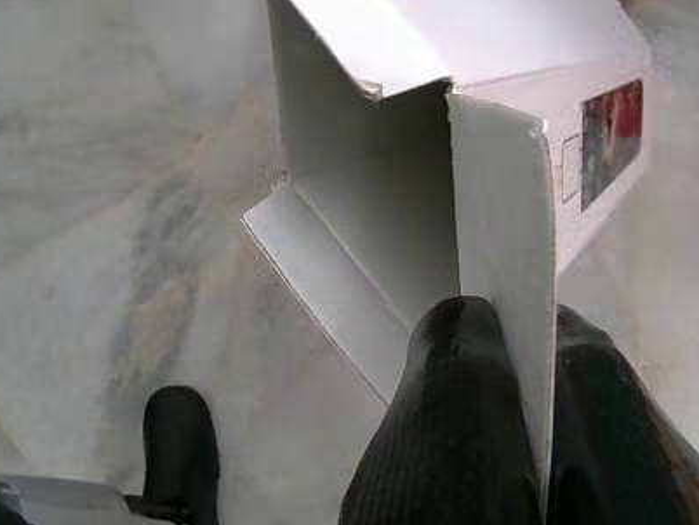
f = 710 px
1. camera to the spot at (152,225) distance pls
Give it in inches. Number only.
30.1
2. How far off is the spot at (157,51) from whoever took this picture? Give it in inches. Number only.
31.9
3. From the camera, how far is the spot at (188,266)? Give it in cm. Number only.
74.4
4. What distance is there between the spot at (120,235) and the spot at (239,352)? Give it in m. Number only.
0.188
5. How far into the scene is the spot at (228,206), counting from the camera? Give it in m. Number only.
0.748
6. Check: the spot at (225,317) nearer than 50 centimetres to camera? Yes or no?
no
